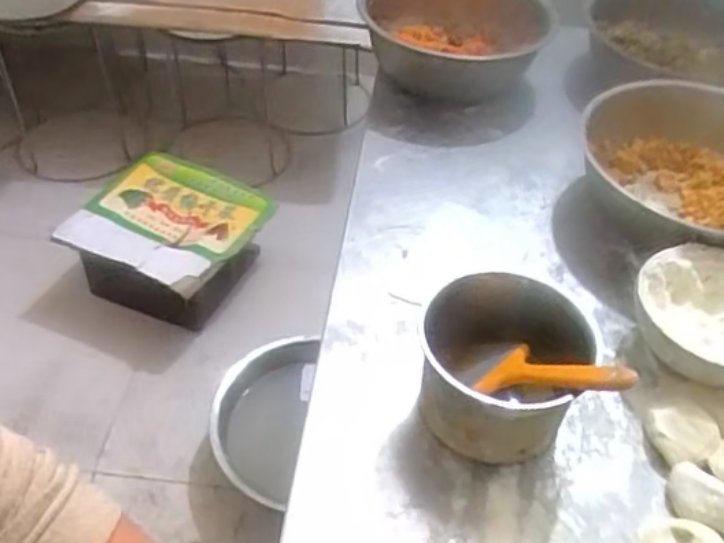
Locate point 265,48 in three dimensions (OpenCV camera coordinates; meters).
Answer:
(-0.281, -0.646, 2.234)

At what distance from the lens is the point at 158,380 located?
5.150ft

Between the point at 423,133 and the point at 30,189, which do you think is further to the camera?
the point at 30,189

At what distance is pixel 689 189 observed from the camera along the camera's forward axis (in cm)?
83.7

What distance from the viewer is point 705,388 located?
64.5 cm

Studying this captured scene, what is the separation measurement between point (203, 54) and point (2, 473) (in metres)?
2.099

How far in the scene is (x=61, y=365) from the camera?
162.0 cm

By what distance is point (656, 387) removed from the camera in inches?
26.05

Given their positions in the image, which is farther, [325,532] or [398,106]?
[398,106]

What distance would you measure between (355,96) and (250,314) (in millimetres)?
986

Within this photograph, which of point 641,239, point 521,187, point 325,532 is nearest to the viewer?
point 325,532

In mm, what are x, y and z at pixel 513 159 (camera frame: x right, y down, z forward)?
(174, -128, 884)

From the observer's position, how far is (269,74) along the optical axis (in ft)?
7.824

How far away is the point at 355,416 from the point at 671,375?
27.3cm

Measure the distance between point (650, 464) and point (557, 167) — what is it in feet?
1.235

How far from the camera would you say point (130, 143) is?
1.936m

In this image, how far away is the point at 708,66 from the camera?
3.308 ft

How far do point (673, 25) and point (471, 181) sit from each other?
399mm

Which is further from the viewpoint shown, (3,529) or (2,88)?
(2,88)

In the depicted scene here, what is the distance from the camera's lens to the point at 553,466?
0.599 metres

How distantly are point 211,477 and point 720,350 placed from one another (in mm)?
988

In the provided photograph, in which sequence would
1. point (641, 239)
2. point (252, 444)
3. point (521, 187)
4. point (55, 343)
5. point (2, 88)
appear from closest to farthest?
point (641, 239)
point (521, 187)
point (252, 444)
point (55, 343)
point (2, 88)

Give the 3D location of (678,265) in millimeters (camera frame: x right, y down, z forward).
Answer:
(284, -6, 691)
